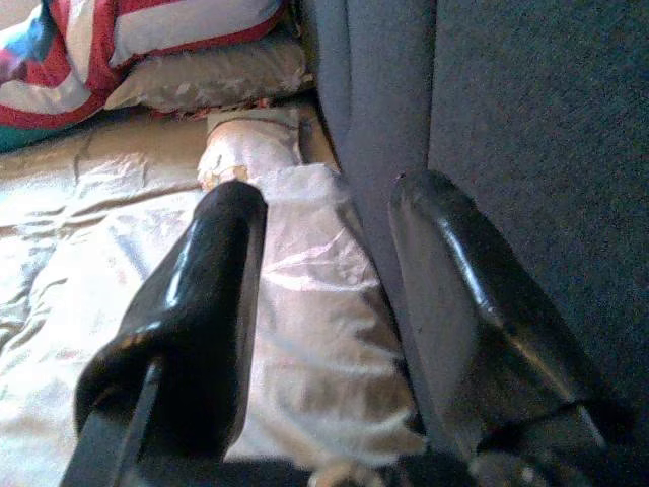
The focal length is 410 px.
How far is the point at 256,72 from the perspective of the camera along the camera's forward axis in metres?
0.865

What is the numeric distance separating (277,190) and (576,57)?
436 mm

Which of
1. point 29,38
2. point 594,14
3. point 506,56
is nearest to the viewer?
point 594,14

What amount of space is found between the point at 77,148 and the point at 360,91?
0.754 meters

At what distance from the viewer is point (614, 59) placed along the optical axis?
9.9cm

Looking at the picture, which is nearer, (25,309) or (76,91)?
(25,309)

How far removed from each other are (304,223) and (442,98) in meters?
0.272

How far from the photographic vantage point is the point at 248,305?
0.070 m

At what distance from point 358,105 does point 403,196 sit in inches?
14.62

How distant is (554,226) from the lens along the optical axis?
13.2 centimetres

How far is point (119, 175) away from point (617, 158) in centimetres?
86.5

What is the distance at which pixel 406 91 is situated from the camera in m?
0.267

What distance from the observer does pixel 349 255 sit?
1.379 feet

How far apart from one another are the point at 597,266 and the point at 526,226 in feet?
0.118

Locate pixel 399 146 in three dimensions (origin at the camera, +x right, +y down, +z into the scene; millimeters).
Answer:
(57, -69, 301)

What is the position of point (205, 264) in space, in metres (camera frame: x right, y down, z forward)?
(-0.018, 0.004, 0.063)

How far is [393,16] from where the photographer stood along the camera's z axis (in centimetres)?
26.2

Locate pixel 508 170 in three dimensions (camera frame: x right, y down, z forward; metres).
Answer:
(0.072, -0.026, 0.156)

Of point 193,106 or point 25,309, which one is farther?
point 193,106

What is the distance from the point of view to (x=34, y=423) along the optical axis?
1.045 ft

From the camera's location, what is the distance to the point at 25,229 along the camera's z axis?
0.728 m

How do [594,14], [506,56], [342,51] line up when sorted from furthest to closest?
[342,51] > [506,56] > [594,14]

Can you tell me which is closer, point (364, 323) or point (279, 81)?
point (364, 323)
